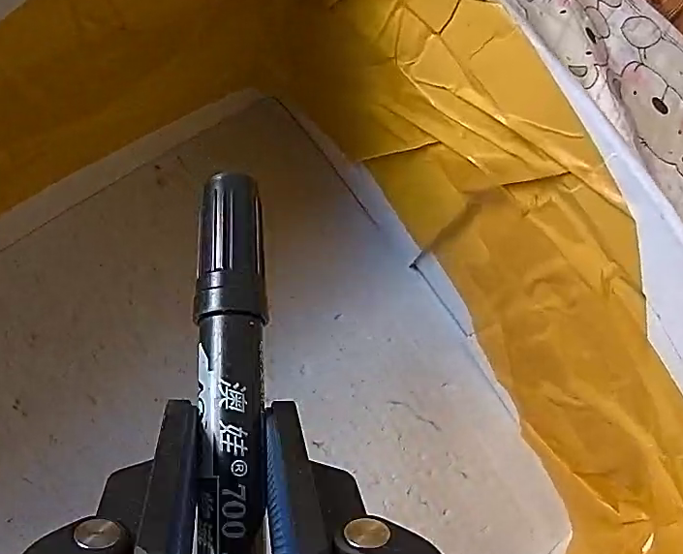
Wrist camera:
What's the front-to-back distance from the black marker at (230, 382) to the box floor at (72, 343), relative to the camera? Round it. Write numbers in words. Seven centimetres
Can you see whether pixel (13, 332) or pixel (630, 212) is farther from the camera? Pixel (13, 332)
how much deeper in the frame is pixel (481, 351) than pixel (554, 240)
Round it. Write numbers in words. Five centimetres
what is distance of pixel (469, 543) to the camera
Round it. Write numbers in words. Nineteen centimetres
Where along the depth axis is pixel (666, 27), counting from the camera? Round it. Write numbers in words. Twenty-eight centimetres
